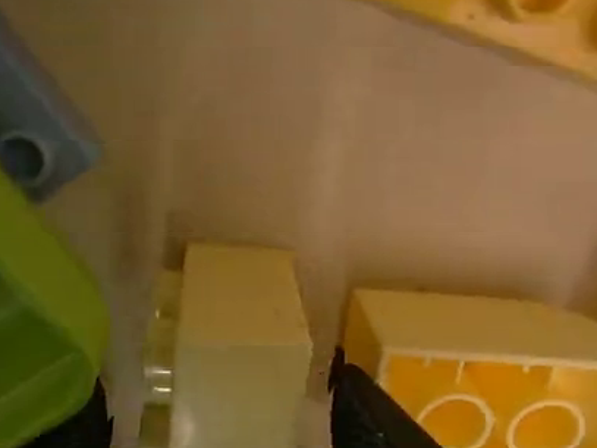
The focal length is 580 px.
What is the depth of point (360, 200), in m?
0.107
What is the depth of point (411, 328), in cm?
9.5
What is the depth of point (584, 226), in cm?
10.8
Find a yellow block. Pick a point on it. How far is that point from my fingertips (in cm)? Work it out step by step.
Where the fingertips would meet: at (219, 400), depth ≈ 9.5 cm
Yellow block: at (241, 422), depth ≈ 8.4 cm
Ahead = object depth − fingertip depth = 8.4 − 9.5 = -1.1 cm
Right of the fingertips ≈ 0.3 cm
Down from the fingertips ≈ 0.0 cm
Total distance = √(ahead² + right² + down²) = √((-1.1)² + 0.3² + 0.0²) = 1.1 cm
